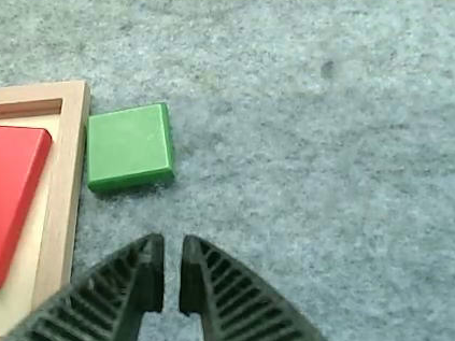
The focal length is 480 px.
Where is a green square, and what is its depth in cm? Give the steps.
Location: (128, 140)
Edge pixels: (87, 153), (170, 142)
Apparent size = √((170 - 87)² + (153 - 142)²) = 84 px
True size ≈ 3.5 cm
Depth = focal length × true size / apparent size = 480 × 3.5 / 84 = 20.0 cm
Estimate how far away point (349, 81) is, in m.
0.212
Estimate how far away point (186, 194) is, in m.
0.195
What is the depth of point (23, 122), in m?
0.222
